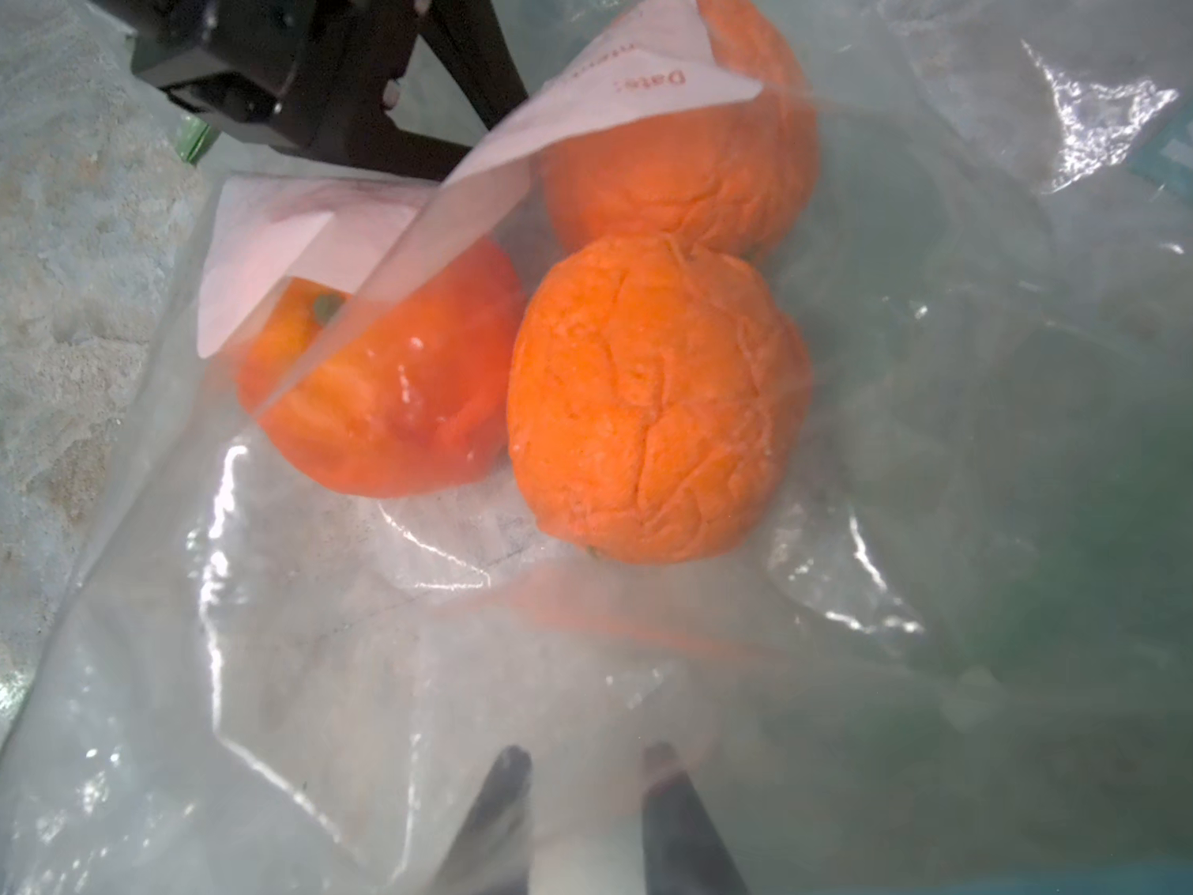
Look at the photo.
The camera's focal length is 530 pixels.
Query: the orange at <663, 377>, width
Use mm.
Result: 61
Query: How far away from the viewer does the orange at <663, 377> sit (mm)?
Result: 101
